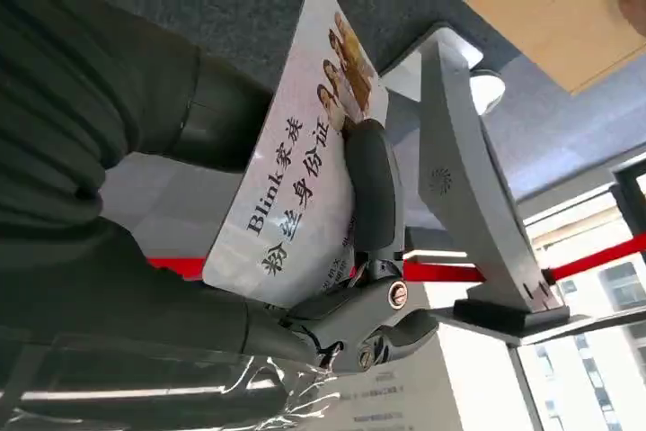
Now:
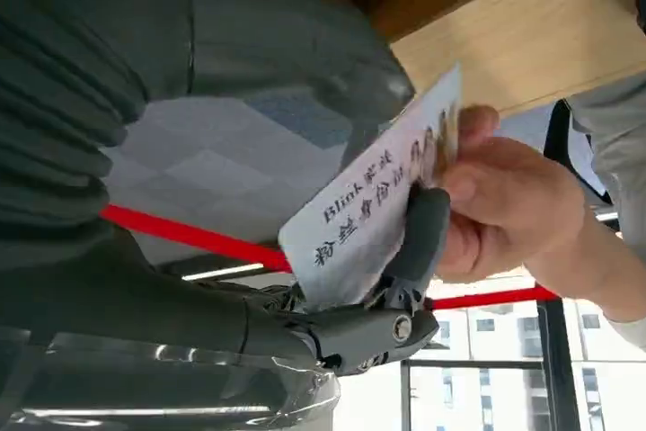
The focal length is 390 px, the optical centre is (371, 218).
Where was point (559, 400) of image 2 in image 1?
out of view
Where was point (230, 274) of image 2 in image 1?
hidden
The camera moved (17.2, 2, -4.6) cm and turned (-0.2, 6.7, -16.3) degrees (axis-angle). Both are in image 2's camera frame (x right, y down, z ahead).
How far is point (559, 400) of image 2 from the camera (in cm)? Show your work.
Match in image 1: out of view, so can't triangulate
Depth ≈ 282.0 cm
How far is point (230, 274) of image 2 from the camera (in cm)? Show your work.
Match in image 1: hidden, so can't triangulate
Depth ≈ 425.7 cm
